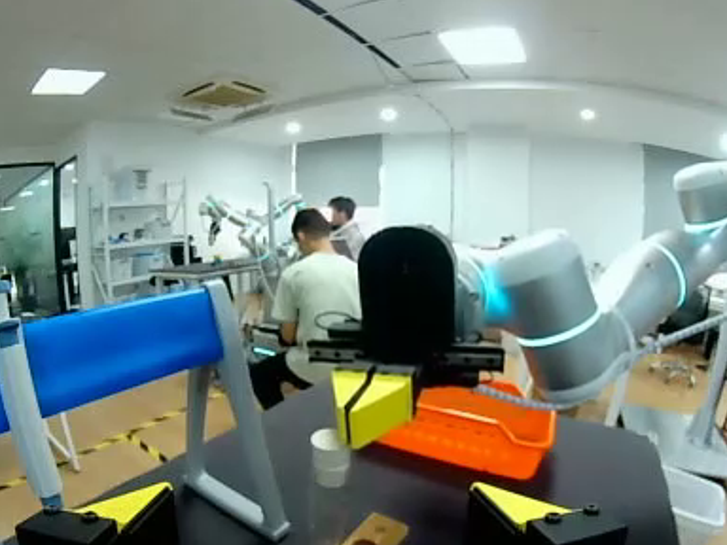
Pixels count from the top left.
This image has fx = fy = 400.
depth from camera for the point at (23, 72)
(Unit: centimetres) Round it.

Looks like 212 cm.

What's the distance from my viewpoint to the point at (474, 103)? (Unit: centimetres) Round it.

Looks like 407 cm.

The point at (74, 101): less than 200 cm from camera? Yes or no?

No.

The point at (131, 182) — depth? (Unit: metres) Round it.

The camera is 4.13 m from the point at (131, 182).

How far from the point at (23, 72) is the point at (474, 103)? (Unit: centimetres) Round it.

About 436 cm.

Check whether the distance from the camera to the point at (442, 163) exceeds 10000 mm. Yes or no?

No.

